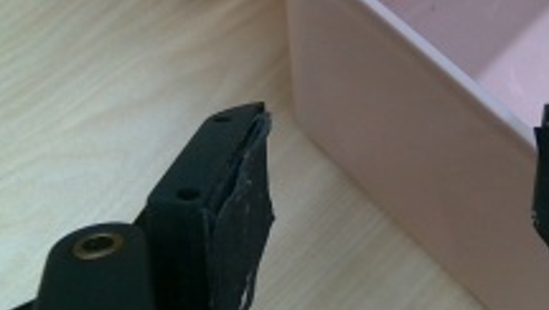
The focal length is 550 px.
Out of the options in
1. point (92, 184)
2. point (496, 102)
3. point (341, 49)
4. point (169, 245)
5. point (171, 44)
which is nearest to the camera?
point (169, 245)

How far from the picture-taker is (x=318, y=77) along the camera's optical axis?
0.595 ft

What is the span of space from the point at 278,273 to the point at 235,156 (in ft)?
0.48

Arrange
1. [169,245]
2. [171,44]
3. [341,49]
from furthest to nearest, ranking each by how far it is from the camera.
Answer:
1. [171,44]
2. [341,49]
3. [169,245]

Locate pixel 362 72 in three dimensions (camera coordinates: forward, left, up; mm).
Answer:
(149, -24, 23)

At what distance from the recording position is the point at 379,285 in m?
0.22

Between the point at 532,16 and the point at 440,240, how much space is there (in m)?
0.14

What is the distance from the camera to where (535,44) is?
25.6 cm

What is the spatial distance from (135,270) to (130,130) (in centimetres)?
18.9

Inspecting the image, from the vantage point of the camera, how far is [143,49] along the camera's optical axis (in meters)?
0.26

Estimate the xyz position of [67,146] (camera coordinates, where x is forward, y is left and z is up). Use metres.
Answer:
(0.249, 0.086, 0.004)

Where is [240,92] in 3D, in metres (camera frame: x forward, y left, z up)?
(0.254, 0.015, 0.028)

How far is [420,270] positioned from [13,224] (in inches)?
6.45

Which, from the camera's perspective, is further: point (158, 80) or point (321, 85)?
point (158, 80)

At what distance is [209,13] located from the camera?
0.885ft

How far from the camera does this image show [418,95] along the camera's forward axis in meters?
0.13

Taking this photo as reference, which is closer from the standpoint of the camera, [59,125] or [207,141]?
[207,141]

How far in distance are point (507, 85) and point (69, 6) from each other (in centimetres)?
21.1

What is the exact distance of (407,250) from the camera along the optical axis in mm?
226

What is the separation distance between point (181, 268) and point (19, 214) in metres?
0.19

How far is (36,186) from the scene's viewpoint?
24.4cm

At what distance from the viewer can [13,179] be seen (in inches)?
9.65
